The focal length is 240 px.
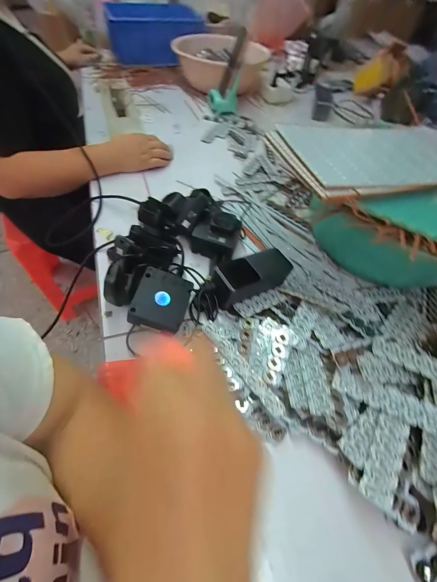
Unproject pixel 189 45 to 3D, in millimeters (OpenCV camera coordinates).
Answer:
(-94, -785, 769)

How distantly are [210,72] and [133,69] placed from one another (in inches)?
10.09

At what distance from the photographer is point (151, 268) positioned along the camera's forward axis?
1.118ft

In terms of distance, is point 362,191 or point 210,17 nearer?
point 362,191

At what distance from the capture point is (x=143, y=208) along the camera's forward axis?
0.346 metres

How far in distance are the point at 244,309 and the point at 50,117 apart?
0.602 m

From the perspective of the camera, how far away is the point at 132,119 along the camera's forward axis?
0.685 m

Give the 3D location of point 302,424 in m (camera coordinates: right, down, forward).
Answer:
(0.104, 0.166, 0.299)

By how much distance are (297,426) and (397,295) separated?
0.966ft

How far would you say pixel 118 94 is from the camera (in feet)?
2.434

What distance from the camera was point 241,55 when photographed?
69.2cm

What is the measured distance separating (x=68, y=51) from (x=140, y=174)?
0.666 metres

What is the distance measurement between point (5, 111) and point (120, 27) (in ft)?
2.039

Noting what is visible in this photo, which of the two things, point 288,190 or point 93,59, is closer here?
point 288,190

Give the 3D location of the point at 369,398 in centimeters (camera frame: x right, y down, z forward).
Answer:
(18.0, 12.8, 28.7)

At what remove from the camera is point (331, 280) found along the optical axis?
421mm

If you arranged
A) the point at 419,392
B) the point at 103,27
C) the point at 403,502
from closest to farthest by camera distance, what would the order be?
the point at 403,502 → the point at 419,392 → the point at 103,27

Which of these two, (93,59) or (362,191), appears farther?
(93,59)

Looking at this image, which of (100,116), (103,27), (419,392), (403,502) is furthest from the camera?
(103,27)

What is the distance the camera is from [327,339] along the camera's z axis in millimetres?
331

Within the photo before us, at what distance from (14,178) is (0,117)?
0.395 feet

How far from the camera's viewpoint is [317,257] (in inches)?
17.94

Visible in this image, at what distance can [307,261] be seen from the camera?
0.445 metres
